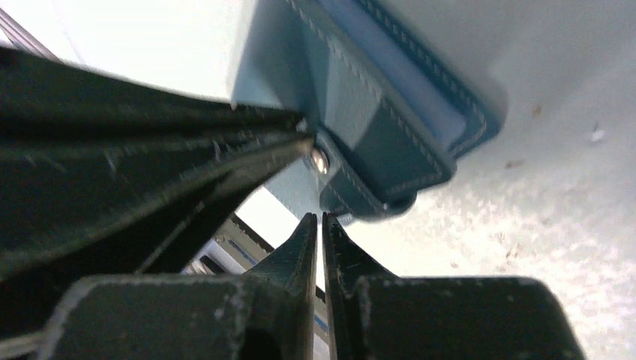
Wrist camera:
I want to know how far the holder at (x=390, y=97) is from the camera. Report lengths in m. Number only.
0.082
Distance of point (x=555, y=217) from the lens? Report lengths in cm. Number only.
9.2
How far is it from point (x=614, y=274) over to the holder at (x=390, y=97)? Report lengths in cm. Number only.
8.3
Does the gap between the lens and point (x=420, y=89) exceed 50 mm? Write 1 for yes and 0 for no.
1
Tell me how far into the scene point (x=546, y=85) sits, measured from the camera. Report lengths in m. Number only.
0.073
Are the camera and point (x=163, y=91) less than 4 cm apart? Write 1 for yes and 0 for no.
0
